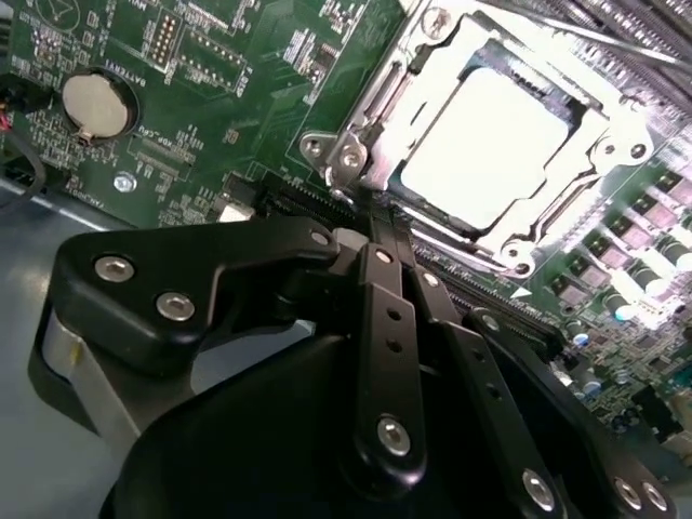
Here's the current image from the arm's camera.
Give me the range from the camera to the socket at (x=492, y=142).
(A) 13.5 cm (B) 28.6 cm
(A) 13.5 cm
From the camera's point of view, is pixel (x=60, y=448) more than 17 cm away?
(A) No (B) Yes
(B) Yes
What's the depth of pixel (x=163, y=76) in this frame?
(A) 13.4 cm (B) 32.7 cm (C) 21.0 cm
(A) 13.4 cm
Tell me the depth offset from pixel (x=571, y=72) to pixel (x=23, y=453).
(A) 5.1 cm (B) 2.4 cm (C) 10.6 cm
(C) 10.6 cm
